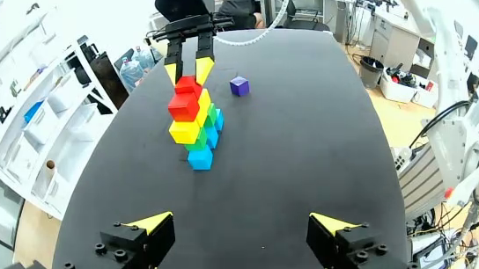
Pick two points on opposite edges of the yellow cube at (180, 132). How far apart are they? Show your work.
Actual size ≈ 4.3 cm
Edges: (169, 132), (199, 132)
Size in pixels = 199 − 169 = 30 px
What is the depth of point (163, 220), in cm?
8.9
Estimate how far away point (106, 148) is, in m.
0.38
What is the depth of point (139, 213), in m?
0.27
